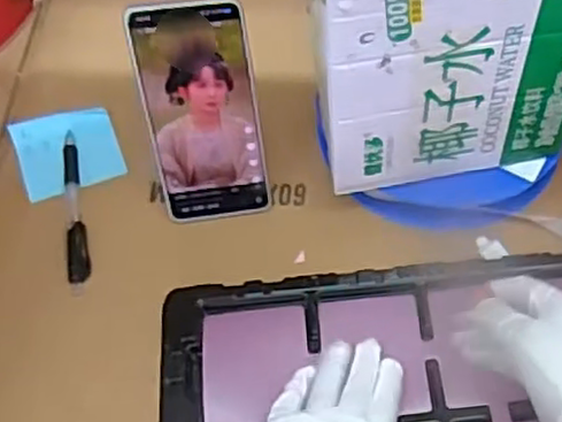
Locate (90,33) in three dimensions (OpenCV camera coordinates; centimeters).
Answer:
(-17.0, -16.1, 74.9)

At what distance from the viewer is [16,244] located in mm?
618

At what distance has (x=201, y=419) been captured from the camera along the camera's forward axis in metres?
0.531

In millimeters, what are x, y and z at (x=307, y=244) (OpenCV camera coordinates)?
(21, 26, 597)

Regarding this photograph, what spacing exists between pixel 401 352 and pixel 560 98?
0.212 metres

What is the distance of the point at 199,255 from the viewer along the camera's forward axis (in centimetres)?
60.4

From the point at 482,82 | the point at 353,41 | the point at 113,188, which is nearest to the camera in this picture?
the point at 353,41

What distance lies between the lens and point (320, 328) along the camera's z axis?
0.560 m

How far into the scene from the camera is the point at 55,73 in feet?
2.373

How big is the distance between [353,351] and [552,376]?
0.503ft

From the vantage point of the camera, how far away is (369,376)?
1.717 ft

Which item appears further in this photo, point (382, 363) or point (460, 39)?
point (382, 363)

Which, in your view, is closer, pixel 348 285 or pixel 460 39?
pixel 460 39

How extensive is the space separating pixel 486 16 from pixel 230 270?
0.267 metres

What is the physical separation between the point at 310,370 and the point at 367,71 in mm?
208

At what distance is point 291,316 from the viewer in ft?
1.849

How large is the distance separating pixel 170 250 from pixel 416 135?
0.683 ft

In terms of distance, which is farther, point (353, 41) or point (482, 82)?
point (482, 82)

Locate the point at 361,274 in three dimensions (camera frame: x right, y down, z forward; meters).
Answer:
(0.060, 0.047, 0.571)

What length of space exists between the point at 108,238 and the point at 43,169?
86 millimetres

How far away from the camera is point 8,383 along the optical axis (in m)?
0.554

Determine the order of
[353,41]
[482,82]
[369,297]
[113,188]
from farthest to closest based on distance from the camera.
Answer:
[113,188] > [369,297] > [482,82] > [353,41]

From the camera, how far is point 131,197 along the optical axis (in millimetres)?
631
